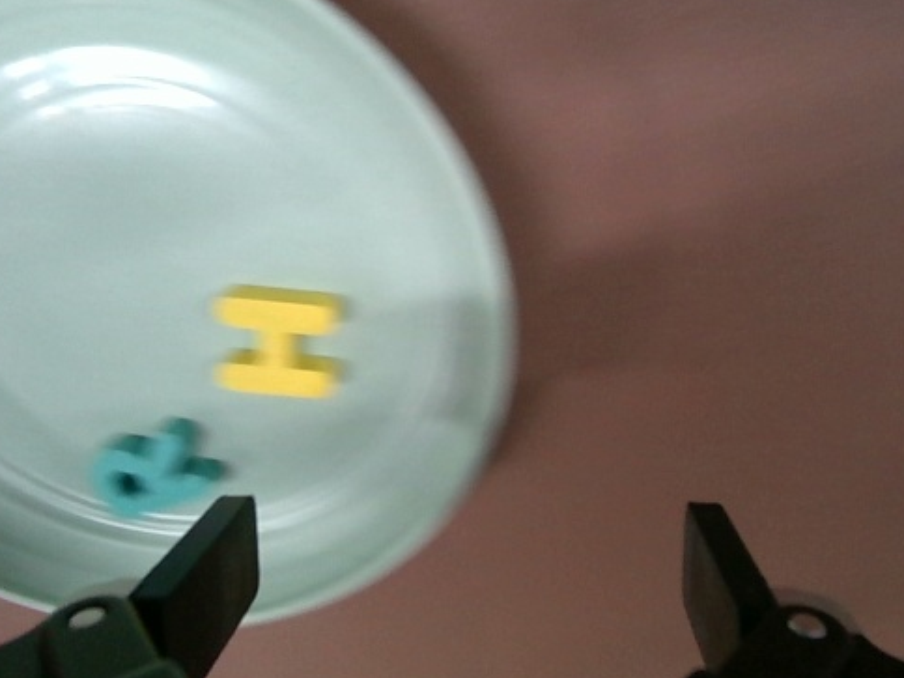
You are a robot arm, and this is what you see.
### In this image, is the mint green plate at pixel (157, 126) less than 20 centimeters from the tips of the fingers? Yes or no?
yes

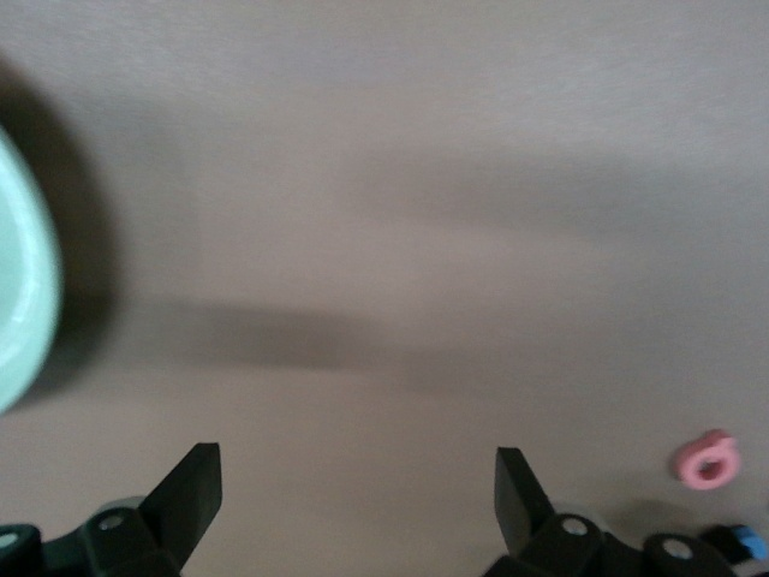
### In this image, is the mint green plate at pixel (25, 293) less than 30 centimeters from the tips of the fingers? Yes or no?
yes

